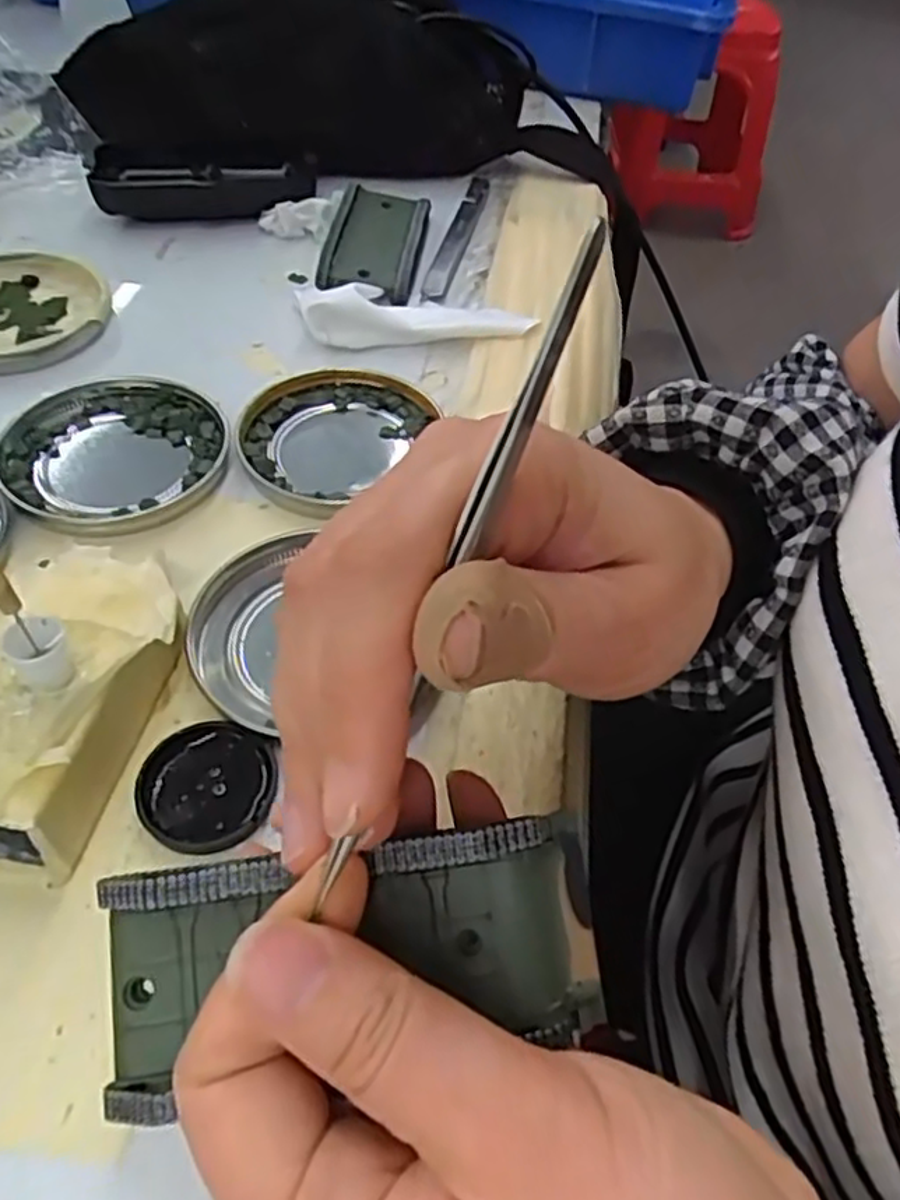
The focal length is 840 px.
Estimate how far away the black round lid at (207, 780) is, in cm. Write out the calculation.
Endpoints: (134, 789), (278, 789)
Physical size ≈ 3.9 cm
Apparent size = 278 − 134 = 144 px
Distance from the camera = focal length × physical size ÷ apparent size = 840 × 3.9 ÷ 144 = 22.8 cm
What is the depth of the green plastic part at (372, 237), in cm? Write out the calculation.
Endpoints: (415, 199), (392, 305)
Physical size ≈ 5.5 cm
Apparent size = √((415 − 392)² + (305 − 199)²) = 108 px
Distance from the camera = focal length × physical size ÷ apparent size = 840 × 5.5 ÷ 108 = 42.8 cm
